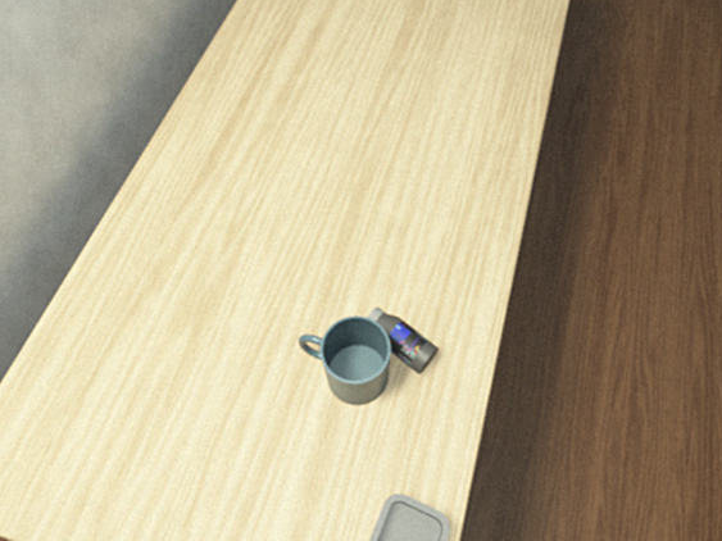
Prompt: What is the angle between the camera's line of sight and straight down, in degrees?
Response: 26 deg

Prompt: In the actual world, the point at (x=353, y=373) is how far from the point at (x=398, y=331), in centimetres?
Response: 8.3 cm

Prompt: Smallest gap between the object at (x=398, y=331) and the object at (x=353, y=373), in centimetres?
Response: 0.5 cm

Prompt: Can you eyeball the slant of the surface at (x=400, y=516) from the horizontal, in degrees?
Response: 0 deg

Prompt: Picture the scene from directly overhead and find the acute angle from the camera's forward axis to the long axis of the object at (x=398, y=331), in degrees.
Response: 46 deg

